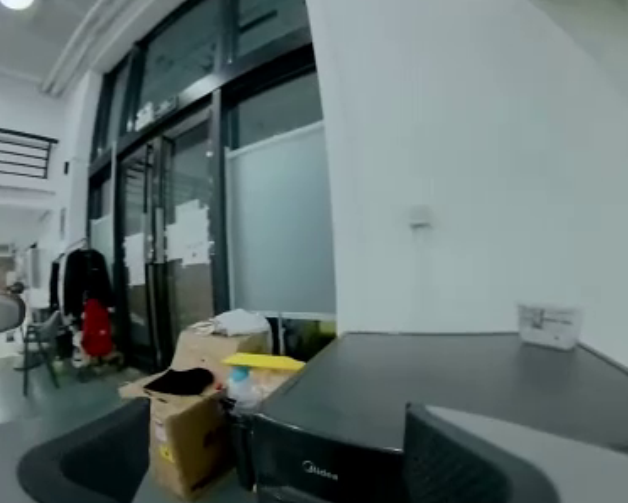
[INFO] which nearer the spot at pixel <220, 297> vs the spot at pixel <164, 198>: The spot at pixel <220, 297>
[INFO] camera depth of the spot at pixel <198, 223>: 1.98 m
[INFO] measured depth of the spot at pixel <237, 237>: 1.86 m
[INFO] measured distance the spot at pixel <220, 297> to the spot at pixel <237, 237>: 0.48 m
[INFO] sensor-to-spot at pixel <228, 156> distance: 1.93 m
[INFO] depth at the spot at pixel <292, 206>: 1.70 m
